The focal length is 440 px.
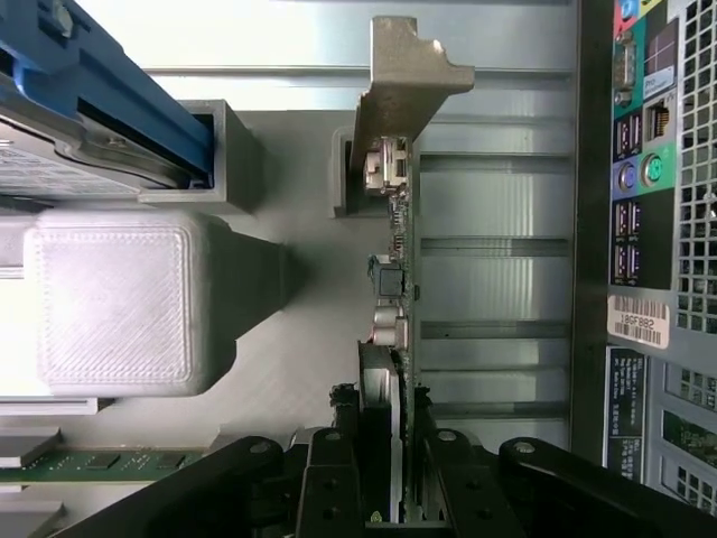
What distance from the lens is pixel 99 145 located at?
0.361 feet

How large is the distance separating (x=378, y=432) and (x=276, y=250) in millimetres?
92

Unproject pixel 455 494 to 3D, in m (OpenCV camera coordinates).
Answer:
(0.018, 0.040, 0.080)

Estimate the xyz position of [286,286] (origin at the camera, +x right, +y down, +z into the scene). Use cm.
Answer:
(-3.3, 0.6, 20.5)

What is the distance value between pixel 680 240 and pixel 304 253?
0.483 ft

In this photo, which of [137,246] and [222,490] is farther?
[222,490]

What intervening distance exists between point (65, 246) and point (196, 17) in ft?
0.61

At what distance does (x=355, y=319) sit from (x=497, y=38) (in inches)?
5.81

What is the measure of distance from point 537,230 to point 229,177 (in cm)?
14.1

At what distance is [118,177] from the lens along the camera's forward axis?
0.14m

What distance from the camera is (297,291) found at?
20.5cm

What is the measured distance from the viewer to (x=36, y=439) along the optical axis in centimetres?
19.6

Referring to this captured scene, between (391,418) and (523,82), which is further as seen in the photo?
(523,82)

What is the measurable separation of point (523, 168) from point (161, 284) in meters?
0.19

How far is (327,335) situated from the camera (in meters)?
0.21

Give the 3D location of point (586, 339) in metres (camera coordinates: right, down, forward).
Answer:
(0.103, 0.029, 0.197)

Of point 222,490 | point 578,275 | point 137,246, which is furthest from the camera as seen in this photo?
point 578,275

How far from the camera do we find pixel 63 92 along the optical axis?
0.269 ft

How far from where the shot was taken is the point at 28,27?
7.0cm

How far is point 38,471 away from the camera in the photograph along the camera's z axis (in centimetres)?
18.4

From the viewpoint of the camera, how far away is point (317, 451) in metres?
0.10

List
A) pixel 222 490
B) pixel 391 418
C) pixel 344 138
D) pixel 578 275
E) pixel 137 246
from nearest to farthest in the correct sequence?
pixel 137 246, pixel 222 490, pixel 391 418, pixel 344 138, pixel 578 275

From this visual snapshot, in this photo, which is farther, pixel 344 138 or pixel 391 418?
pixel 344 138
